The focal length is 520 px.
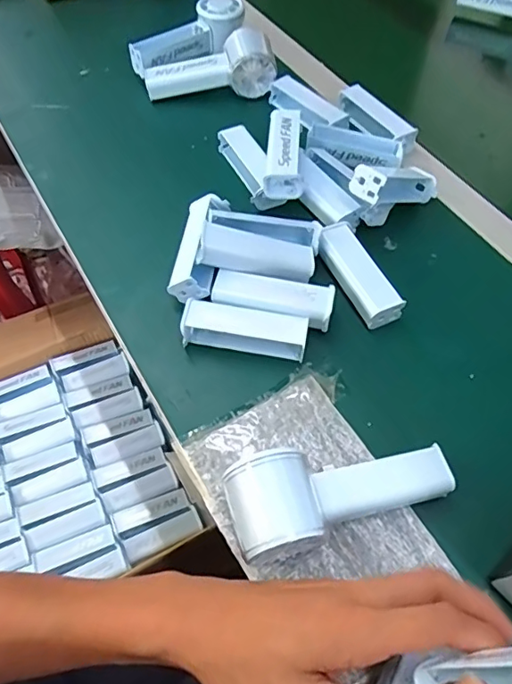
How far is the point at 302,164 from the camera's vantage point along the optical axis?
49.4 centimetres

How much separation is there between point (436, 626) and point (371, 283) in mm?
270

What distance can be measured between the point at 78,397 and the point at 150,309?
0.393 metres

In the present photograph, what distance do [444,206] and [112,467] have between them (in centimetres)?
54.0

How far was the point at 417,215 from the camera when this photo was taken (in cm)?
52.0

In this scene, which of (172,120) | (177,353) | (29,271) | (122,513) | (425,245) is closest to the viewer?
(177,353)

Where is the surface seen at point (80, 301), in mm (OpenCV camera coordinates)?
(-313, -72, 926)

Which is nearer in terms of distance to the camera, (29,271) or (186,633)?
(186,633)

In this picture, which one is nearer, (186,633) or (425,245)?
(186,633)

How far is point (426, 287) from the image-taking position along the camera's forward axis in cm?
47.4

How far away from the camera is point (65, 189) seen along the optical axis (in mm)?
571

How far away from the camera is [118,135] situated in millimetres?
599

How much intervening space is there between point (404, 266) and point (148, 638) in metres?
0.371

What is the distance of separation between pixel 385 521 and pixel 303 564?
0.213 feet

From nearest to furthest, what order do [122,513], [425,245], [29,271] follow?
[425,245] < [122,513] < [29,271]

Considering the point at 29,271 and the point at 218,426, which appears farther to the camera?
the point at 29,271

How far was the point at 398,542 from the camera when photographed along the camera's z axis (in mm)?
353

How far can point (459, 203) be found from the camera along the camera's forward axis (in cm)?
50.8

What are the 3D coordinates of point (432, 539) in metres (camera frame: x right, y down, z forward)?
(0.121, 0.135, 0.355)

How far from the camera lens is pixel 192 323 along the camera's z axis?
425mm

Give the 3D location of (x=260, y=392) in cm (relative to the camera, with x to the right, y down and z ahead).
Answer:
(0.4, 4.1, 41.7)

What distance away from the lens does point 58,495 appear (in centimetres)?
70.8
